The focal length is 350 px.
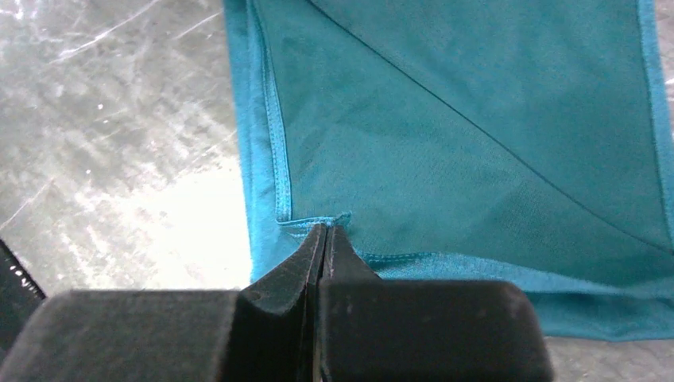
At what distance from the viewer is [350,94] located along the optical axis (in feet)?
0.67

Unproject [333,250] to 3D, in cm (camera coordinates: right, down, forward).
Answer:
(-0.3, 1.9, 10.8)

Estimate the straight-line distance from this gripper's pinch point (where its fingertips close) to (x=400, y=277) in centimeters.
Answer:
6.5

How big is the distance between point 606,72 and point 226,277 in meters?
0.25

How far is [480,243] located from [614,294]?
2.72 inches

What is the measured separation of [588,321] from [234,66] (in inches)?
9.82

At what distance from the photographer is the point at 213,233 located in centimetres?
21.8

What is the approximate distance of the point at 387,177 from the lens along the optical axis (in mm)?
202

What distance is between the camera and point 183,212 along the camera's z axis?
221mm

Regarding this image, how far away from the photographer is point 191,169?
0.22 m

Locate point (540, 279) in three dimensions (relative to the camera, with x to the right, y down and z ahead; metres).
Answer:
(0.105, 0.048, 0.182)

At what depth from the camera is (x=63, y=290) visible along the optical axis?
0.23m

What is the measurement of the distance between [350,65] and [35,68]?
0.22 meters

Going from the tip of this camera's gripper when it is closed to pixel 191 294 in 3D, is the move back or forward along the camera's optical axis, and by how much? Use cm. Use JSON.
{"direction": "back", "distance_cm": 11.6}

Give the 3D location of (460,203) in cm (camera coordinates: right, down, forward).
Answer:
(6.7, 0.8, 19.6)

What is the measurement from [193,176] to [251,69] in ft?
0.25

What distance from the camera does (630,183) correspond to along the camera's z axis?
185 mm

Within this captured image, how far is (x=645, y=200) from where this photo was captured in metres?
0.18

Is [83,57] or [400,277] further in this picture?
[83,57]

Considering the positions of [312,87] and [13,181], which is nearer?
[312,87]

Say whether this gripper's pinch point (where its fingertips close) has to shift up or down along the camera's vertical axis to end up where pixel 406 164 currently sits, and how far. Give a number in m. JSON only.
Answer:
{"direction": "up", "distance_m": 0.033}

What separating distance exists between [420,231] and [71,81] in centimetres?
25.5

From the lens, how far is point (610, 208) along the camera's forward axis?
0.18 meters

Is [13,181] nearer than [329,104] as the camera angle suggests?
No

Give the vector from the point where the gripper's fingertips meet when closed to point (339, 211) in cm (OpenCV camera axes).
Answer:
(0.4, -0.6, 5.3)
